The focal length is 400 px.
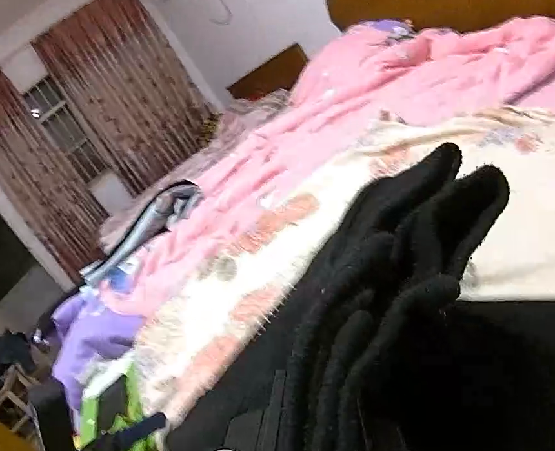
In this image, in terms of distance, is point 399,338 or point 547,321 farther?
point 547,321

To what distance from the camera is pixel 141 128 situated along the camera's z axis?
415.1 cm

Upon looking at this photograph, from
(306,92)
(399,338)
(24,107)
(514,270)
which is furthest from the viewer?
(24,107)

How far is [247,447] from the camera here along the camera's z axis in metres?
0.082

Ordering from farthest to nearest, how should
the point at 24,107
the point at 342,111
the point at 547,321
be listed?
the point at 24,107, the point at 342,111, the point at 547,321

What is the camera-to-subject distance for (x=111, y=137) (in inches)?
158.15

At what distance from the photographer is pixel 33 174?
11.615 feet

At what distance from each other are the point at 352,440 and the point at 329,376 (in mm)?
18

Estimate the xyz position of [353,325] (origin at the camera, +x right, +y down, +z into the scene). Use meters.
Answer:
(0.019, 0.025, 0.097)

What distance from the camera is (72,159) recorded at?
3.825 meters

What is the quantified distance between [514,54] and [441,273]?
118.6cm

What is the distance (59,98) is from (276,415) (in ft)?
14.911

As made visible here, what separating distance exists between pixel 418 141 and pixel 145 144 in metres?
4.022

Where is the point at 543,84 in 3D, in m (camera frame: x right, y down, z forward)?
(0.661, -0.395, 0.813)

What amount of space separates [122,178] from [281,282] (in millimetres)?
4030

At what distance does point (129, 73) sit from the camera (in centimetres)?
403.2

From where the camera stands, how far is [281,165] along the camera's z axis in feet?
3.548

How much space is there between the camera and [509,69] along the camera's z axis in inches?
34.94

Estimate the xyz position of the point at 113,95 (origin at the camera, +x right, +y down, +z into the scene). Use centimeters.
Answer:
(-179.6, -147.2, 398.0)

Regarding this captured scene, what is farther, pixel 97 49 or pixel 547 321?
pixel 97 49

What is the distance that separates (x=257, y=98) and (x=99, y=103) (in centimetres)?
174.0

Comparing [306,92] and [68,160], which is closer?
[306,92]

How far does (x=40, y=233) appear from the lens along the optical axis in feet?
11.775
